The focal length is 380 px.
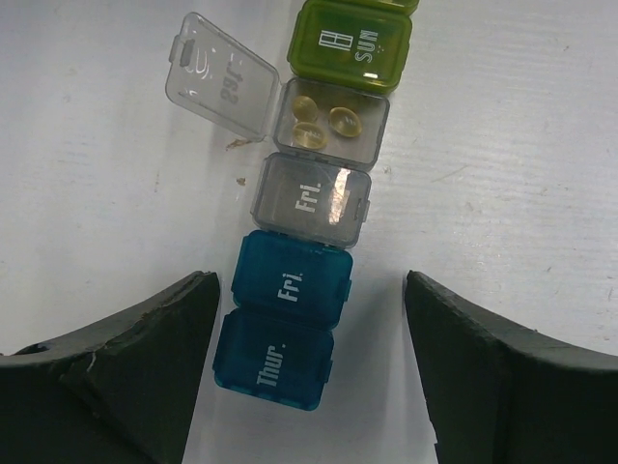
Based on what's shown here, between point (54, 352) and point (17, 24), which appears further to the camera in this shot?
point (17, 24)

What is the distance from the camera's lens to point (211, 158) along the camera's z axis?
160mm

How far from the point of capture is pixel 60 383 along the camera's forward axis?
0.195 feet

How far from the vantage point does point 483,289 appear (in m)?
0.151

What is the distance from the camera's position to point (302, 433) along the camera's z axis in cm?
15.4

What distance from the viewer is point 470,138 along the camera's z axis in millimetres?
153

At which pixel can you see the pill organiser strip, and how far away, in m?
(292,280), 0.132 m

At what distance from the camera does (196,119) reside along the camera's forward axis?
160mm

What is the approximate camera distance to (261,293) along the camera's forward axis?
133 millimetres

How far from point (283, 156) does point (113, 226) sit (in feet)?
0.273

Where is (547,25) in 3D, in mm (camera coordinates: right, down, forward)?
(97, -86, 153)

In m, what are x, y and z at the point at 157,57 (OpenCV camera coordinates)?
(-0.066, -0.077, 0.163)

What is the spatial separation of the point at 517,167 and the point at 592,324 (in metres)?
0.069

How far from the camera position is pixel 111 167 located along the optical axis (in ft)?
0.533

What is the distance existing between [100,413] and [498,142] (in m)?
0.159

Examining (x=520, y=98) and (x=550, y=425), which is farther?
(x=520, y=98)

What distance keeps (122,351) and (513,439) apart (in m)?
0.078
